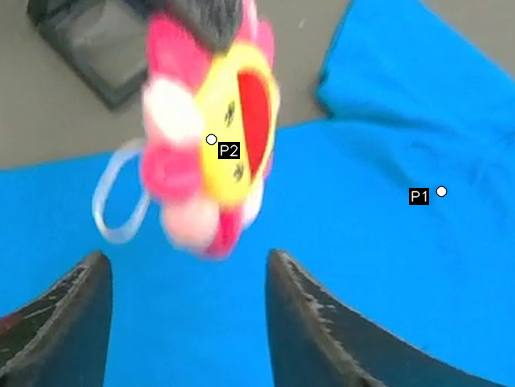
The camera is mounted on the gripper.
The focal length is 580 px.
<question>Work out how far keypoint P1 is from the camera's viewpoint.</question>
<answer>0.439 meters</answer>
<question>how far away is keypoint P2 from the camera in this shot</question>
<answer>0.135 meters</answer>
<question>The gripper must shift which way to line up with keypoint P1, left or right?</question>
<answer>right</answer>
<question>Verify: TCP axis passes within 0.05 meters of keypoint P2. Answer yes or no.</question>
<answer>yes</answer>
